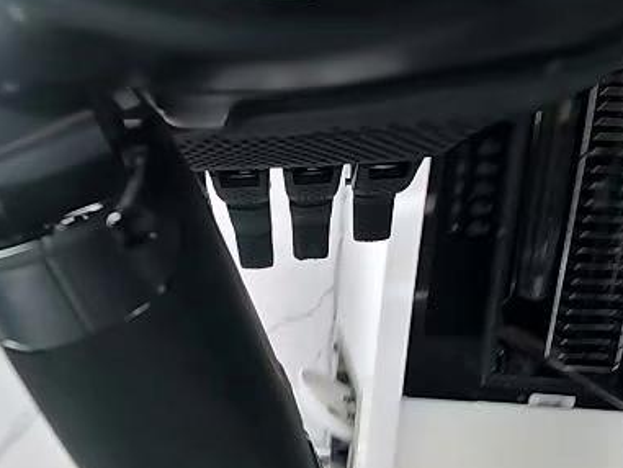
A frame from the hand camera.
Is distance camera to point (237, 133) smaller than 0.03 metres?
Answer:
no
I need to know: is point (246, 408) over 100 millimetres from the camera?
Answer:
no
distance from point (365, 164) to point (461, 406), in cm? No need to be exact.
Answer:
61
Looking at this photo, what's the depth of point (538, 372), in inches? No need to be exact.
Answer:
25
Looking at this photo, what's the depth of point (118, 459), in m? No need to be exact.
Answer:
0.06
